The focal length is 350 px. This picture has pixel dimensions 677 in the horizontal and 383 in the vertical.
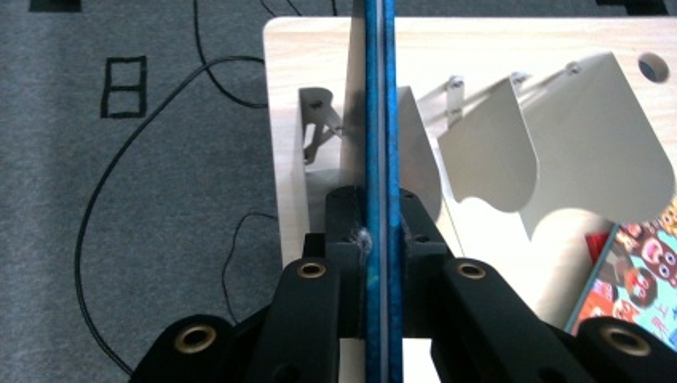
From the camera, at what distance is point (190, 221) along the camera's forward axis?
961 millimetres

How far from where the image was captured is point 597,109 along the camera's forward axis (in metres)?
0.286

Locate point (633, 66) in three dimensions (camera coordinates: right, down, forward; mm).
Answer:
(429, -181, 496)

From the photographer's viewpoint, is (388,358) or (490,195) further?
(490,195)

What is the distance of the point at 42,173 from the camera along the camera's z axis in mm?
933

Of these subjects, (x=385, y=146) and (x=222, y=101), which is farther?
(x=222, y=101)

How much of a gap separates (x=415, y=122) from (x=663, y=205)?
198 mm

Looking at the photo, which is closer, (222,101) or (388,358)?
(388,358)

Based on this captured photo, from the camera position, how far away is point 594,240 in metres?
0.405

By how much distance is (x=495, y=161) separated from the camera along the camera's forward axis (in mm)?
296

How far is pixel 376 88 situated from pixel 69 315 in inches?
42.90

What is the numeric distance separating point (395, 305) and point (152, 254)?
1001 millimetres

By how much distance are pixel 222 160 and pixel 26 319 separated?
620mm

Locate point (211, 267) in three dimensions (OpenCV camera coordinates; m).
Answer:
(-0.342, 0.209, 0.941)

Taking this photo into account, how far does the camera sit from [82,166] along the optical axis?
0.951 meters

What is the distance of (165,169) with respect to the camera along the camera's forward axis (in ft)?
3.224

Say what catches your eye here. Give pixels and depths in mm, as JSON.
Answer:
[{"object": "white folding book rack", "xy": [559, 136], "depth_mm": 329}]

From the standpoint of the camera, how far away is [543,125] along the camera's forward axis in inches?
13.49
